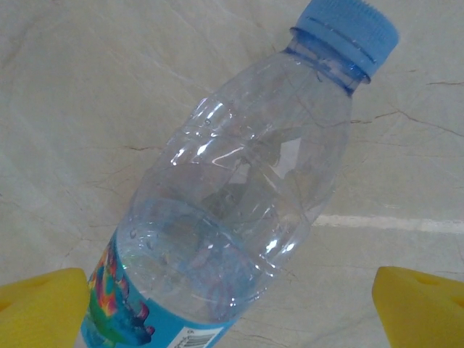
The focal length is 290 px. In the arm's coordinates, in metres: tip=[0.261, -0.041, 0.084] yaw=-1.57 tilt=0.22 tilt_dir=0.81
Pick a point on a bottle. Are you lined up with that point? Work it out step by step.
Bottle: pixel (232, 217)
Where the gripper would land: (237, 251)
Offset right in the image ≈ -0.002 m
Offset up in the image ≈ 0.015 m
Image right, in the arm's axes = (cos(yaw), sin(yaw)) = (cos(-1.57), sin(-1.57)) = (0.001, -1.000)
Image up, in the arm's axes = (-sin(yaw), cos(yaw)) = (1.000, 0.001)
Move = offset right · image right + offset up · image up = -0.002 · (0.001, -1.000) + 0.015 · (1.000, 0.001) = (0.015, 0.002) m
Goal = tip + move = (0.261, -0.041) + (0.015, 0.002) = (0.276, -0.039) m
Length of the move = √(0.015² + 0.002²) = 0.015 m
Lined up (within 0.02 m)? 0.015 < 0.02, so yes
